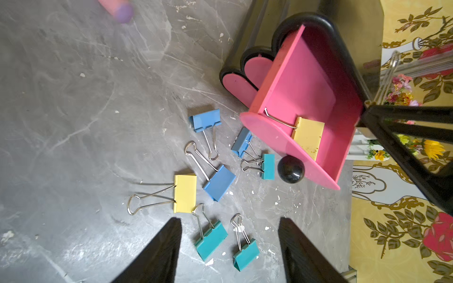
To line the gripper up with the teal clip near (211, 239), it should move 2.5 centimeters to the left and 15.8 centimeters down.
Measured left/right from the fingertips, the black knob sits 7.1 centimeters to the right.
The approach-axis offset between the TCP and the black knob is 8.3 centimeters.
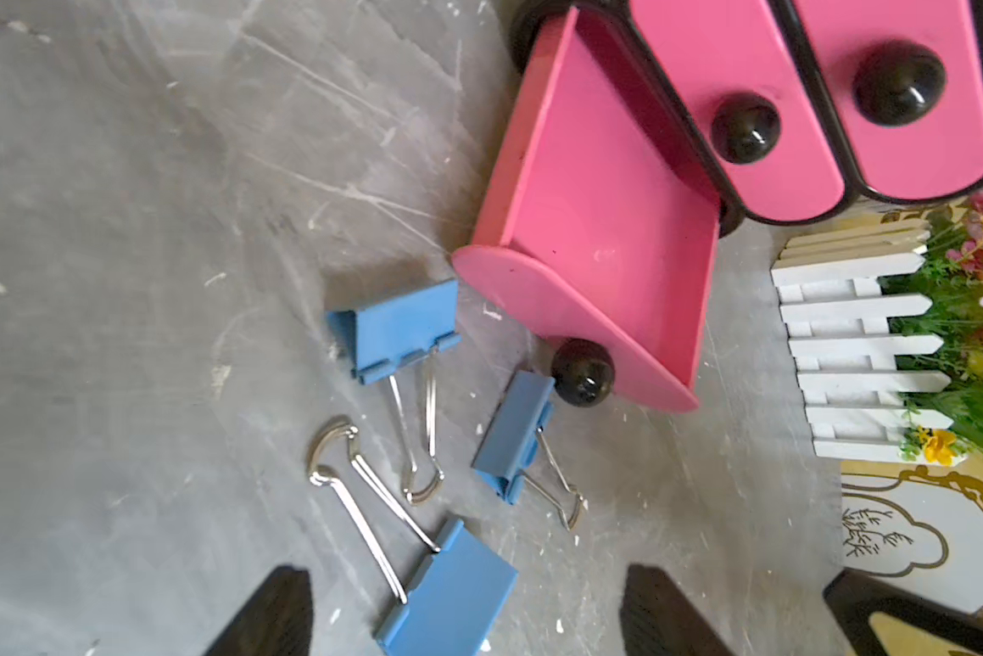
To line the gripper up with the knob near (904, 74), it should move 17.3 centimeters to the right and 5.5 centimeters up.
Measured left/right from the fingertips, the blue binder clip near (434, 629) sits 0.8 centimeters to the left.
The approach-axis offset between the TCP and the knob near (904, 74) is 16.6 centimeters.
